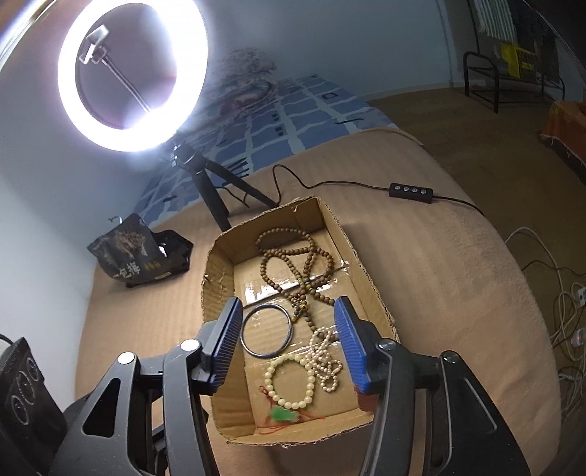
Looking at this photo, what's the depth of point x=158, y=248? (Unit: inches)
13.5in
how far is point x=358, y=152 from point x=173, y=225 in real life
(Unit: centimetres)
46.4cm
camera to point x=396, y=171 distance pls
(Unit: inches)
13.6in
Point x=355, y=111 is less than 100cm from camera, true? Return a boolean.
true
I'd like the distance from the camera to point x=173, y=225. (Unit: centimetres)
51.7cm
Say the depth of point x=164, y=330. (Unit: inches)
12.8in
